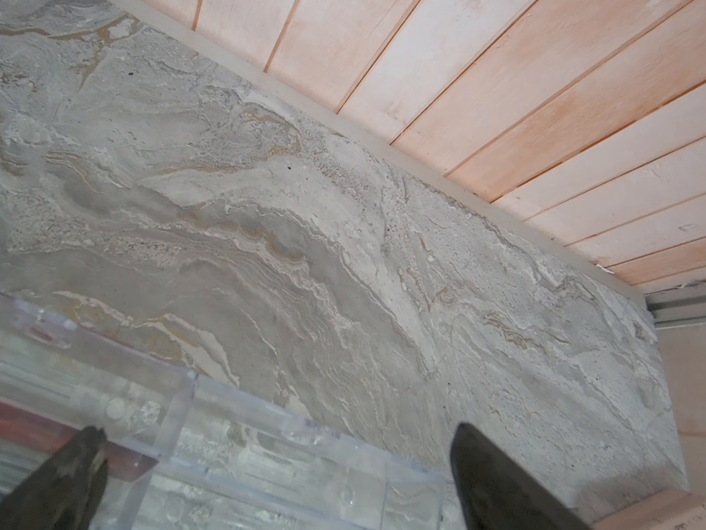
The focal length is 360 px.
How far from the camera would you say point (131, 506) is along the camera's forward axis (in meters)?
0.162

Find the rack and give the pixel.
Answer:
(288, 459)

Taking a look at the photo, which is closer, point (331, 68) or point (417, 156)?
point (331, 68)

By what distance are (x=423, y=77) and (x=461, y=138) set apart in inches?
2.83

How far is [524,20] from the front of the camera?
27.6 cm

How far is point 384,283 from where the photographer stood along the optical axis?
0.292 m

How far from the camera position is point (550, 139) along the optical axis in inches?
13.95

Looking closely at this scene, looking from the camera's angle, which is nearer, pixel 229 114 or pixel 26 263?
pixel 26 263

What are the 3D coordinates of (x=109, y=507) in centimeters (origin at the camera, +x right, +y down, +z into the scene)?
(-11.7, 10.8, 15.7)

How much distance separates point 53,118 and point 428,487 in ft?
1.081

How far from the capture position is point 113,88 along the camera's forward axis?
21.0cm

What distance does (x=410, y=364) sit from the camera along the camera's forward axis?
0.284m

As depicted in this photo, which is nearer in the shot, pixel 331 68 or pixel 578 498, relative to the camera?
pixel 331 68

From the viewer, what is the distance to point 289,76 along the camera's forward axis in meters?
0.321

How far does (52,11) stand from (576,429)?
1.694 feet

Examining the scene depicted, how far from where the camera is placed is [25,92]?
17.7 cm

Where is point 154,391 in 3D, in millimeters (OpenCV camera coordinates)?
(-108, 64, 180)

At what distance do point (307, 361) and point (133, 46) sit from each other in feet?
0.800
